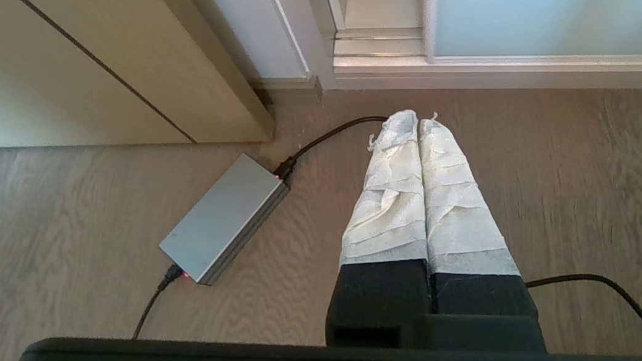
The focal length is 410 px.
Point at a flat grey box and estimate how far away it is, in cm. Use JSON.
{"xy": [223, 218], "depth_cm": 67.7}
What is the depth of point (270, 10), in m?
0.607
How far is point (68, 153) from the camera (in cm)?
83.0
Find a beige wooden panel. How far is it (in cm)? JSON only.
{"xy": [90, 39], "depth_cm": 49.1}
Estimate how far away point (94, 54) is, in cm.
52.0
